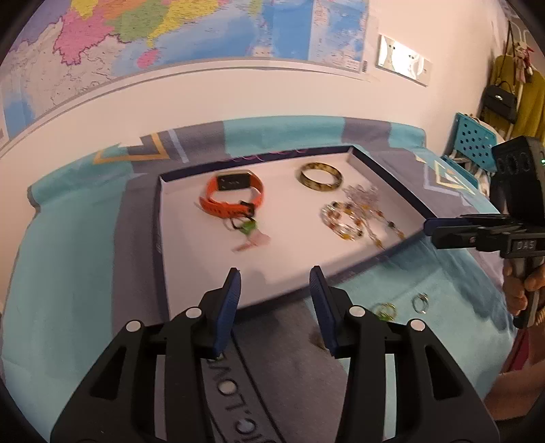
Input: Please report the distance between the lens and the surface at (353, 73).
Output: roughly 345 mm
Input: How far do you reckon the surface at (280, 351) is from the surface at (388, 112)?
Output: roughly 577 mm
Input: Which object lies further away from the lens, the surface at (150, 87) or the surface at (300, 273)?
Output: the surface at (150, 87)
